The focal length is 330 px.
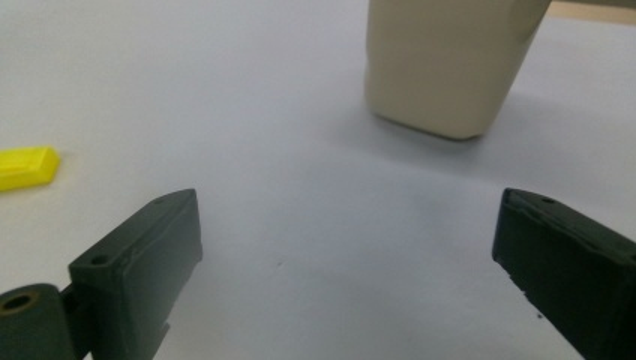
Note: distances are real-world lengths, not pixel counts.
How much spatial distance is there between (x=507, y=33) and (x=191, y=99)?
0.661 feet

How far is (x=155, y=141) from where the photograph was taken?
211 millimetres

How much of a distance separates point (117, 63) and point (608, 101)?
37.2cm

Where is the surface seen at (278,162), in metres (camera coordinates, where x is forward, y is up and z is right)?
(0.193, 0.010, -0.023)

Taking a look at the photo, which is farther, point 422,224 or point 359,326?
point 422,224

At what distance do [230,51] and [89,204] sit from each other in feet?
0.557

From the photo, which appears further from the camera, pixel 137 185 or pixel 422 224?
pixel 137 185

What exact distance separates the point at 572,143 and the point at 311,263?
169 mm

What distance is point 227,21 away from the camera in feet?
1.050

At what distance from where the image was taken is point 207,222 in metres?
0.168

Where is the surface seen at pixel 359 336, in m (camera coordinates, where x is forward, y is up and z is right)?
(0.129, -0.062, 0.017)

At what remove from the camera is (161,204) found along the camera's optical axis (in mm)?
82

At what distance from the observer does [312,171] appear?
18.7 cm

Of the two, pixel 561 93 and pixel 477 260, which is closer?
pixel 477 260

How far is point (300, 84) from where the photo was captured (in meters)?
0.244

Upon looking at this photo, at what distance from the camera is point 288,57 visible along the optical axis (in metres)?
0.271

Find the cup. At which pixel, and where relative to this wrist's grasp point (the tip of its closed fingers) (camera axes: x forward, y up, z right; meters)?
[441,62], offset (0.051, 0.066, 0.054)

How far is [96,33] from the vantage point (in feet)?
1.034
